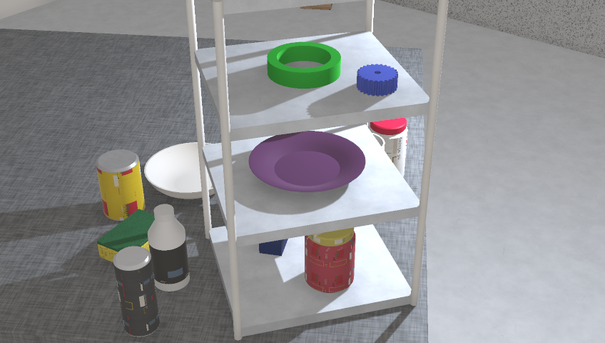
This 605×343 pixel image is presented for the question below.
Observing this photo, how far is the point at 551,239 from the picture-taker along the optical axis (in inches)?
100.74

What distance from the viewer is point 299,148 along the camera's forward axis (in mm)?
1251

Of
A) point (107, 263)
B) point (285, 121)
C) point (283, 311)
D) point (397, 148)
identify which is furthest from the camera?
point (397, 148)

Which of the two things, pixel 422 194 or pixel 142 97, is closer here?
pixel 422 194

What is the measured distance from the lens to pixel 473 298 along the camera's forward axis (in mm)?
2321

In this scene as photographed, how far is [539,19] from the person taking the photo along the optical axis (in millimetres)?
3869

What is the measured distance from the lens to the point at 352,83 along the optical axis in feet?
3.561

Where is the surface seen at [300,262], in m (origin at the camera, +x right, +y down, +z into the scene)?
(-0.003, 0.148, 1.284)

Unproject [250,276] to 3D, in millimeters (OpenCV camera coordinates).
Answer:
(-82, 166, 1255)

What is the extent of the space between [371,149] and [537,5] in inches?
113.75

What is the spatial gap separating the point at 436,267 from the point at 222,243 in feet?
4.114

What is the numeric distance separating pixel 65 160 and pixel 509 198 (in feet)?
5.519

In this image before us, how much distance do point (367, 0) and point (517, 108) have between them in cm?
225.2

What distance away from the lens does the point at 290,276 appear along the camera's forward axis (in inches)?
49.41

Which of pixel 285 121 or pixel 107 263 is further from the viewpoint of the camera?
pixel 107 263

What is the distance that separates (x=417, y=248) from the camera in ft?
3.817

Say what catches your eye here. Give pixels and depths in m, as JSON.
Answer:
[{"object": "gear", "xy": [377, 80], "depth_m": 1.043}, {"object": "plate", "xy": [307, 161], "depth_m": 1.221}]

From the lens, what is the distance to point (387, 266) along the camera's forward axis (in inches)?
50.16
